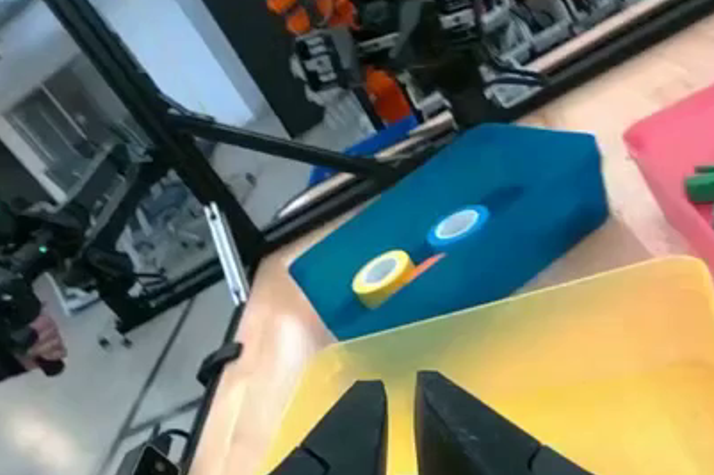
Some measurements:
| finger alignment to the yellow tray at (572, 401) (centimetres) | 12.9 right; 12.6 down |
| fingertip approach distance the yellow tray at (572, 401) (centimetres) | 21.0 |
